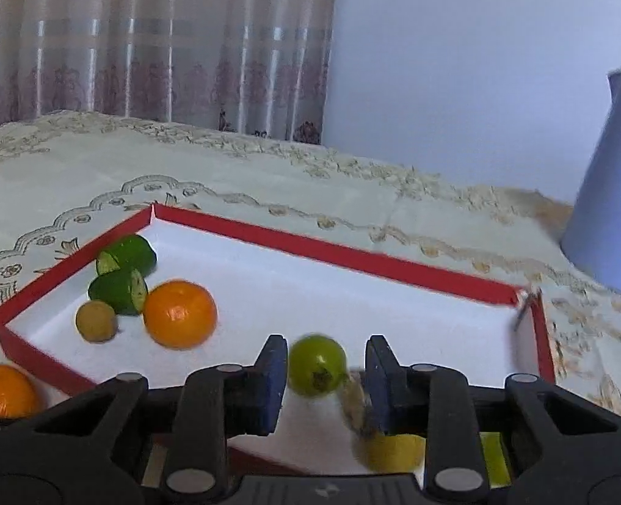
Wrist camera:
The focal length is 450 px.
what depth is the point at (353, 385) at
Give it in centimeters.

22.4 cm.

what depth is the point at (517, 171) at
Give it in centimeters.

105.1 cm.

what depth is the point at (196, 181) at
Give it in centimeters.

51.7 cm.

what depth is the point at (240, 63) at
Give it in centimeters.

118.7 cm.

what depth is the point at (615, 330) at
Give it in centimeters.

33.1 cm.

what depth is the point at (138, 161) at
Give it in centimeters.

56.2 cm.

